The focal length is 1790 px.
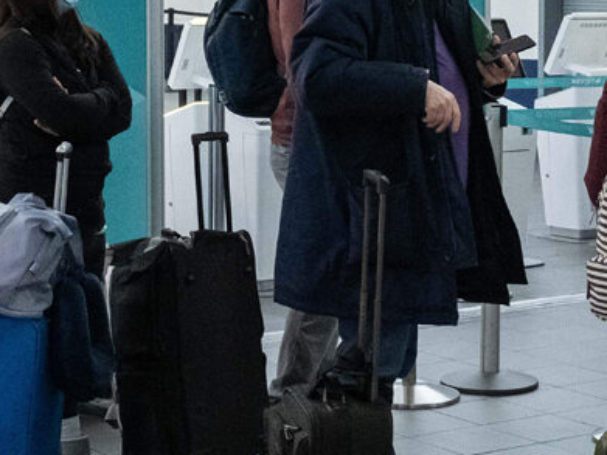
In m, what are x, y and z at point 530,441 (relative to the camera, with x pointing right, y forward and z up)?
(0.69, 5.49, -0.65)

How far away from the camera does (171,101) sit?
1445cm

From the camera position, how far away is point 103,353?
4.63 m

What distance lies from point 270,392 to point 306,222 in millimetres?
1403

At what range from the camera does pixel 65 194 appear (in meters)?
5.13

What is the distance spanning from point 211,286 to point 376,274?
1.02m

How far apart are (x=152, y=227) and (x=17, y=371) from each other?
8.78 ft

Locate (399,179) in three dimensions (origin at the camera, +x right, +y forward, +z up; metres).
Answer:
(0.22, 4.00, 0.11)

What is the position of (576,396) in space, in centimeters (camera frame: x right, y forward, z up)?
(93, 609, -57)

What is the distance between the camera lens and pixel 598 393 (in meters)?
6.15

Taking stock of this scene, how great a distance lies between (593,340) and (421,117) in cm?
326

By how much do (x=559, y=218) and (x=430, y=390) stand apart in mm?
4095

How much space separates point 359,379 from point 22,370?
35.9 inches

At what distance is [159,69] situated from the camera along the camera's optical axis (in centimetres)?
719

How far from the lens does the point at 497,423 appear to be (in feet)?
18.8

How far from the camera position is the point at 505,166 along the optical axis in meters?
9.22

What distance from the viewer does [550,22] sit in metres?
15.2

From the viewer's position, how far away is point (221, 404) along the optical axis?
4.94m
